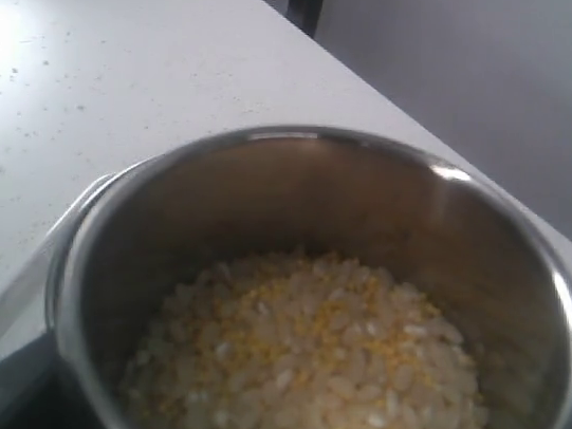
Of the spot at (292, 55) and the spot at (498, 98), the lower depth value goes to the spot at (292, 55).
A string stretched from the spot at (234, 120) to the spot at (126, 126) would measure 10 cm.
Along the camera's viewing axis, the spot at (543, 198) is 93 cm out.
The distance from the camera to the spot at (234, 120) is 51 cm.
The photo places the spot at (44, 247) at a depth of 36 cm.
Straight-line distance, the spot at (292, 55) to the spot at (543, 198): 58 cm.
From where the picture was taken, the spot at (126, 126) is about 48 cm away.
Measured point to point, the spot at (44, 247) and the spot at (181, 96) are 22 cm apart.
